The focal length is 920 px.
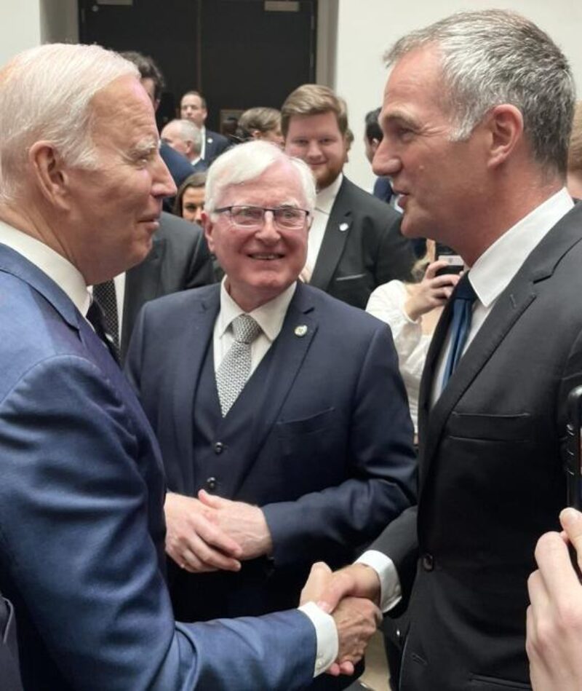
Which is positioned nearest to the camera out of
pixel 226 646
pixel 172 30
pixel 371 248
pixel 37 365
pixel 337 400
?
pixel 37 365

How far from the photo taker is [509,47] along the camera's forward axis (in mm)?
1544

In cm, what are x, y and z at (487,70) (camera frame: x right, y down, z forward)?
(33, -46, 154)

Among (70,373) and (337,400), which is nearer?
(70,373)

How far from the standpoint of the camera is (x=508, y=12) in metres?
1.67

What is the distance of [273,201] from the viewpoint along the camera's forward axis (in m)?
2.12

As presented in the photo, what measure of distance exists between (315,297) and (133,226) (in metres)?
0.79

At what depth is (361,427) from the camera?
1.98m

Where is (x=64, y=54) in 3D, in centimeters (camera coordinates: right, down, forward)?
(-32, -42, 132)

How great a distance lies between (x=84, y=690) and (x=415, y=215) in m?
0.94

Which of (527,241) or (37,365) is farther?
(527,241)

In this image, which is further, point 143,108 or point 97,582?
point 143,108

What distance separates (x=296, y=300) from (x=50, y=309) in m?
0.96

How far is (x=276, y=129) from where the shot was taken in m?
5.54

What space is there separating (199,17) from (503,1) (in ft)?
11.6

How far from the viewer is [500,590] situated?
1463 mm

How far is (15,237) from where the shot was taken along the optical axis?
1.30 metres

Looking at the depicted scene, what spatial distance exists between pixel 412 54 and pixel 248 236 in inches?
24.9

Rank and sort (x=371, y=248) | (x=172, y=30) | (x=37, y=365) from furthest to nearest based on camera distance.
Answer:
(x=172, y=30) → (x=371, y=248) → (x=37, y=365)

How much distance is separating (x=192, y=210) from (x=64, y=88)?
2.98 meters

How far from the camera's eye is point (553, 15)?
762cm

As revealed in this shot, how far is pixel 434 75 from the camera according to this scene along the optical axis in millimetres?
1574

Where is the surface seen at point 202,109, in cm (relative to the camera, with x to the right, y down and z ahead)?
(-81, -217, 852)
